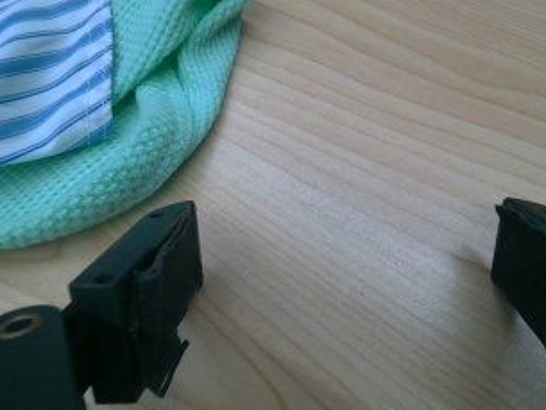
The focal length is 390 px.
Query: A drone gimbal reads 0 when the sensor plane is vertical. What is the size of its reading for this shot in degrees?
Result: 62°
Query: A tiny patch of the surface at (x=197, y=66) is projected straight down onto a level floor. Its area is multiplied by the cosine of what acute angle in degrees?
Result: 21°
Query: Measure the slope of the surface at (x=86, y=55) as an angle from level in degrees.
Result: 6°
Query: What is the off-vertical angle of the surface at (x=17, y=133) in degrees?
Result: 63°
